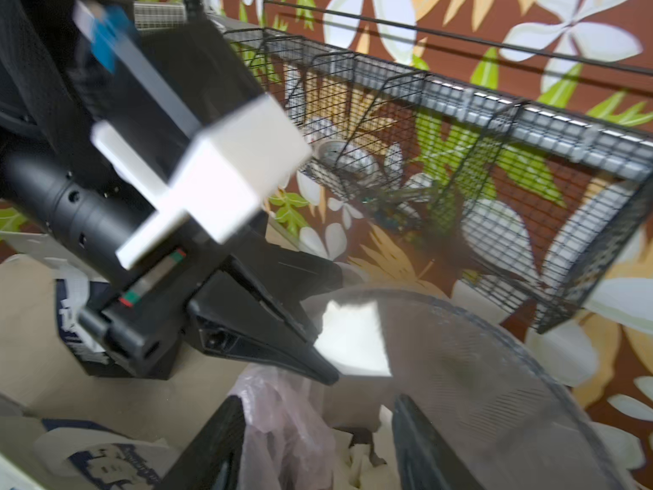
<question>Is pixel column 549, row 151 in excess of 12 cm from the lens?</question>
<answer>Yes.</answer>
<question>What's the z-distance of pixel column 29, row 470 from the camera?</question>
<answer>Around 14.9 cm.</answer>
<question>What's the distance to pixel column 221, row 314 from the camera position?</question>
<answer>Around 12.1 cm.</answer>
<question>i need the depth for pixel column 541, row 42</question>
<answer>Around 28.4 cm.</answer>
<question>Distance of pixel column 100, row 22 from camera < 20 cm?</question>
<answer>Yes.</answer>
